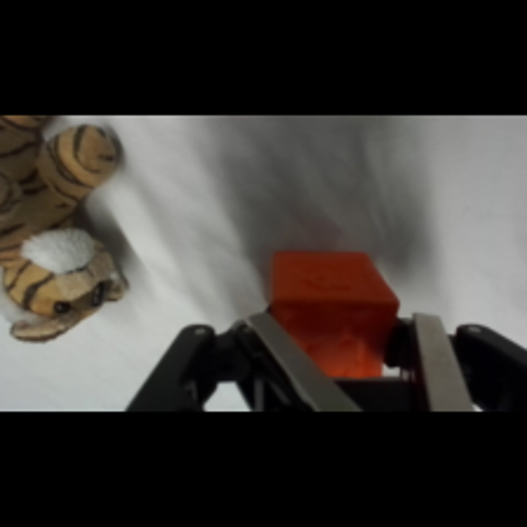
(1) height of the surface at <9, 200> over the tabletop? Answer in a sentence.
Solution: Measured up from the tabletop, the surface at <9, 200> is at 0.063 m.
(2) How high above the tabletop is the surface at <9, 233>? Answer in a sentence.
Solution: Measured up from the tabletop, the surface at <9, 233> is at 0.049 m.
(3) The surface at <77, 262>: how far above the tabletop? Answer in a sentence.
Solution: Relative to the tabletop, the height of the surface at <77, 262> is 0.046 m.
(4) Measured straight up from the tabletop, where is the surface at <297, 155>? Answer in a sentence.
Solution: Measured up from the tabletop, the surface at <297, 155> is at 0.000 m.
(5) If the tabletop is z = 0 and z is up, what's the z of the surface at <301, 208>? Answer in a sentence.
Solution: Measured up from the tabletop, the surface at <301, 208> is at 0.000 m.
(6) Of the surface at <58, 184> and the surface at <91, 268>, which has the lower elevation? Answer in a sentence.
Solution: The one that's lower is the surface at <58, 184>.
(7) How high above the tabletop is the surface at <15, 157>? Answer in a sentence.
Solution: The surface at <15, 157> is 0.023 m above the tabletop.
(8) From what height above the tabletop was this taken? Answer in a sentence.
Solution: The camera is 0.167 m above the tabletop.
